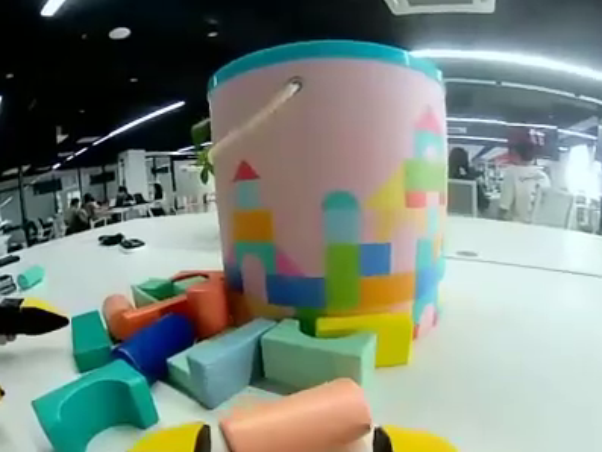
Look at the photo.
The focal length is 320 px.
Tell me the distance from the viewpoint to the spot at <391, 231>. Use centimeters.
19 cm.
i need the depth for the spot at <285, 440>
Use centimeters.
10 cm.
The spot at <443, 358> or the spot at <531, 181>: which one is farther away from the camera?
The spot at <531, 181>.
I'd like the distance from the camera to the spot at <475, 193>. Use centimeters.
238 cm.
